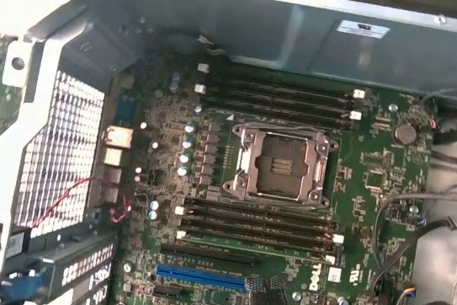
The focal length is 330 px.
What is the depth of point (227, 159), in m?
0.323
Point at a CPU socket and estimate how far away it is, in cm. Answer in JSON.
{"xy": [282, 160], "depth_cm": 32.0}
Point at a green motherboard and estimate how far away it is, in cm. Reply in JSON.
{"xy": [207, 230], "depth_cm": 31.9}
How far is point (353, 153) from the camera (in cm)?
32.3
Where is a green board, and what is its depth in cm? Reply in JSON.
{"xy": [370, 168], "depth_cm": 32.3}
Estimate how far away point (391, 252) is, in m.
0.320
